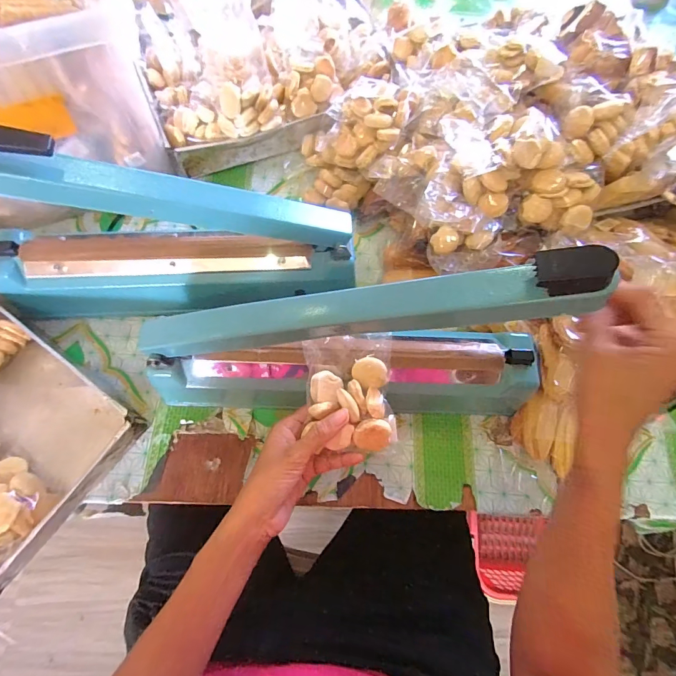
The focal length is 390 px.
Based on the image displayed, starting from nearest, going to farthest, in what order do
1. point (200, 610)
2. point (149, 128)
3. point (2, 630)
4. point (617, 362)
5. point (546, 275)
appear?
point (546, 275), point (617, 362), point (200, 610), point (149, 128), point (2, 630)

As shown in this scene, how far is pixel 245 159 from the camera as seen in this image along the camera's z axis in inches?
21.59

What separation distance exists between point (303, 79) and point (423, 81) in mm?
155

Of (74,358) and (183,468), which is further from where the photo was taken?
(74,358)

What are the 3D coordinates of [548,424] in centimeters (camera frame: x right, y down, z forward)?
(22.0, 9.0, 40.5)

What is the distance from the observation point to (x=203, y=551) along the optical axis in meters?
0.320

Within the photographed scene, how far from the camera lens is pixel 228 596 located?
1.064 ft

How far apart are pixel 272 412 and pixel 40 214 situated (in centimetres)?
39.1

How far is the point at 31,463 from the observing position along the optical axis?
0.412 metres

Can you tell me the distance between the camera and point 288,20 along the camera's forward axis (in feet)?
1.676

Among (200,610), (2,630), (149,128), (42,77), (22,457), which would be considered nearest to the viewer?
(200,610)

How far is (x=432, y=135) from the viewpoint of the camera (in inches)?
18.92

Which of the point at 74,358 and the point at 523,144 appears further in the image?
the point at 74,358

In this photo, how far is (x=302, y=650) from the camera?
443mm

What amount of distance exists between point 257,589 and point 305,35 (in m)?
0.720

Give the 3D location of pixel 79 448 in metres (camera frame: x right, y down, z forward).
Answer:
(-0.279, 0.119, 0.417)

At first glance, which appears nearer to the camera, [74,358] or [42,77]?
[42,77]

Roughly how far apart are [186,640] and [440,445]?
0.291m

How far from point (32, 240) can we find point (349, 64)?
1.518 feet

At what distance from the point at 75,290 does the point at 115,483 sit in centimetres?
21.3

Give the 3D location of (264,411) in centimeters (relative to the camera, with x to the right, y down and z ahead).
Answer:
(-8.3, 8.3, 43.8)

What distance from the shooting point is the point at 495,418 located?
0.442m

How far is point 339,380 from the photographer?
378 mm
